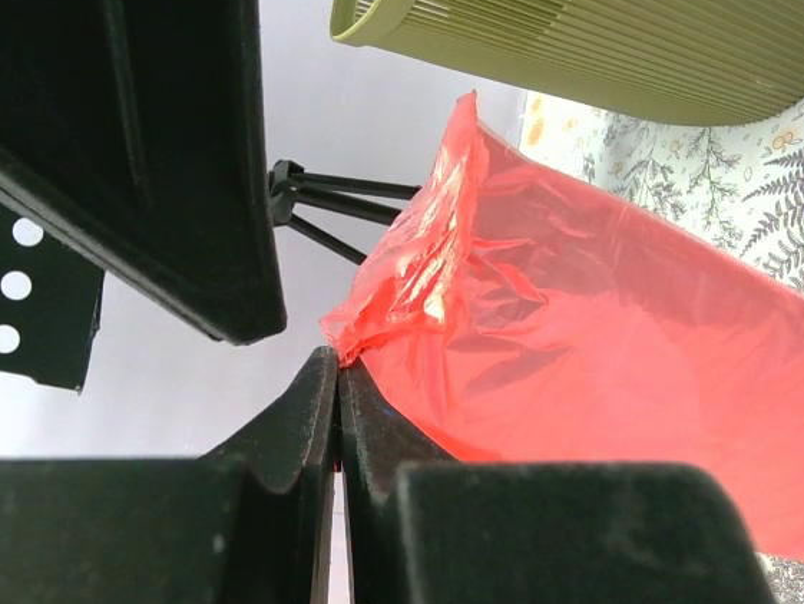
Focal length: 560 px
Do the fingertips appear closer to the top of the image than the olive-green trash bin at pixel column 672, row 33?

No.

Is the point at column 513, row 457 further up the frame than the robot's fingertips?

No.

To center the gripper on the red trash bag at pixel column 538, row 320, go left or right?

Right.

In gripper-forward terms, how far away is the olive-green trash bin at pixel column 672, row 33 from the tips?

25.9 cm.

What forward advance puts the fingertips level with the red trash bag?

2.4 cm.

